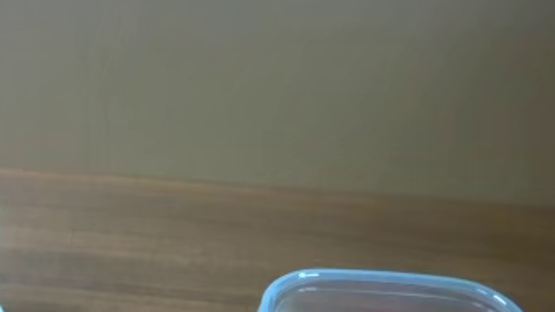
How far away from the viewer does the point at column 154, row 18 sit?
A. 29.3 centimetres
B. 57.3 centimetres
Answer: B
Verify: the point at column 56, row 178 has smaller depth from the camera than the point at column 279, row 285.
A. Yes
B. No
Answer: B
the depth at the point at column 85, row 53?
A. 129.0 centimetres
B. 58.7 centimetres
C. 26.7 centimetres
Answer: B
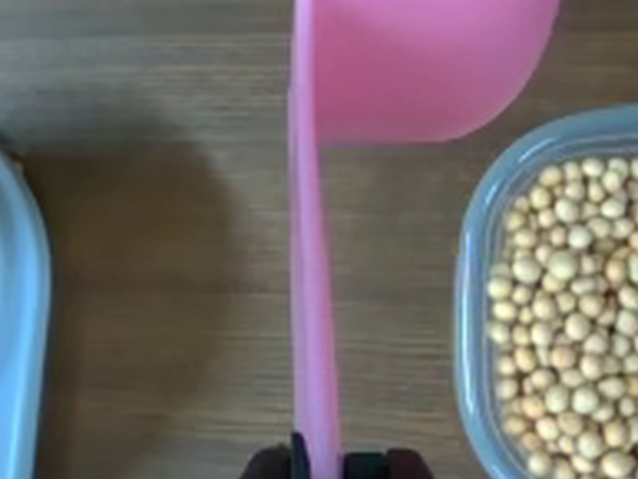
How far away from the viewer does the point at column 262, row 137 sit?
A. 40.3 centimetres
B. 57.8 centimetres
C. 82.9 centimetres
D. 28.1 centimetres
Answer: A
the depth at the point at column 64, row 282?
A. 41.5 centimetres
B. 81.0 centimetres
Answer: A
